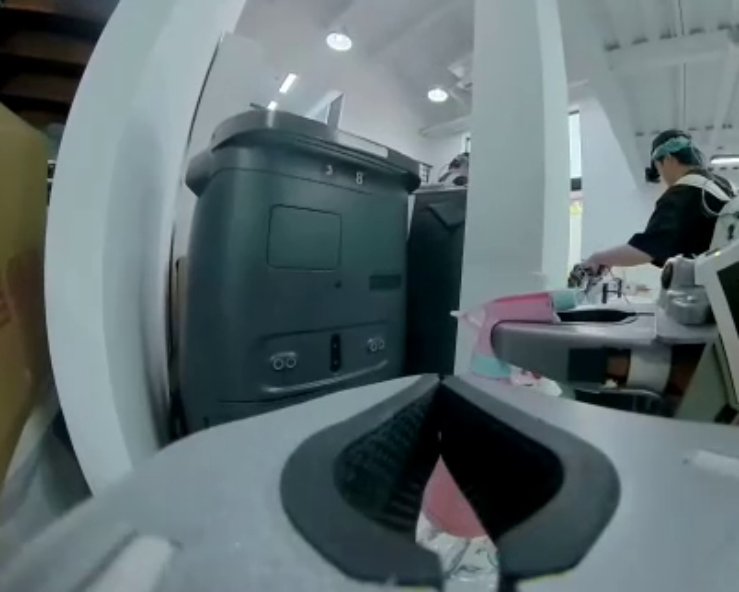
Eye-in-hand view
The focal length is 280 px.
- Which one is more in the foreground, the spot at (217, 192) or the spot at (442, 138)?
= spot at (217, 192)
- Give me the range from the camera to the spot at (374, 278). Report lengths in millimeters.
= 686
- Estimate the distance from the camera to the spot at (618, 96). Report lengths in millimeters.
= 1397
